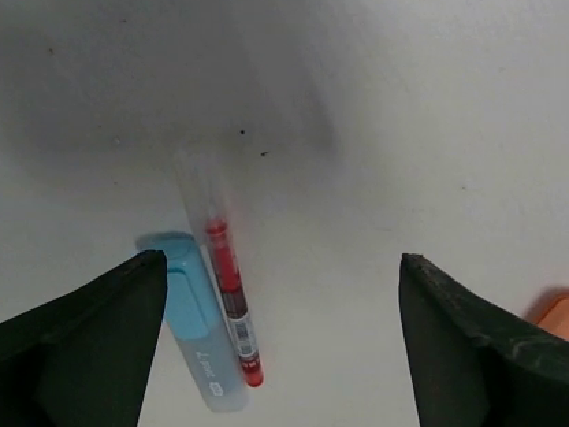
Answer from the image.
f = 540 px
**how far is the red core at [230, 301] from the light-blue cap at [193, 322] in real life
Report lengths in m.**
0.017

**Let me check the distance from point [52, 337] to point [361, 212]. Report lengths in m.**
0.136

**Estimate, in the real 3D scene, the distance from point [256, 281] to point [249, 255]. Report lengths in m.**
0.016

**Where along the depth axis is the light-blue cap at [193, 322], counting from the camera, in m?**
0.224

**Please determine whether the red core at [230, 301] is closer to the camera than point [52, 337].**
No.

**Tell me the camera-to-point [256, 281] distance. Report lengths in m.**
0.229

